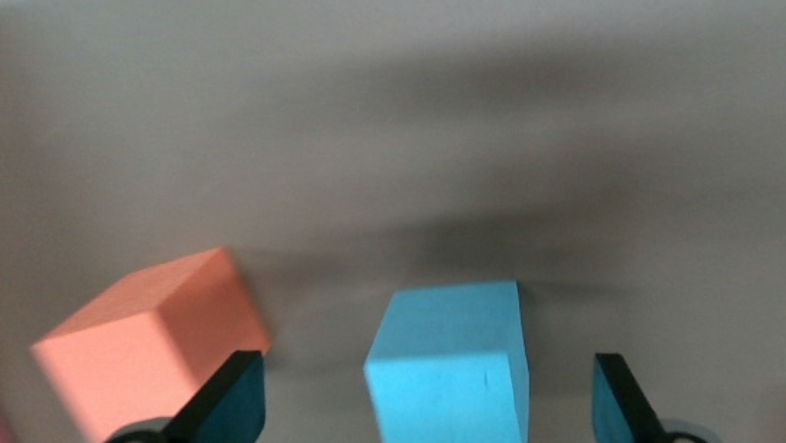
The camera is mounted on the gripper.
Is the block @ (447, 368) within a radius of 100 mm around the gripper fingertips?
Yes

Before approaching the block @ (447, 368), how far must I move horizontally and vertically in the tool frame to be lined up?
Right: 3 mm, down: 29 mm

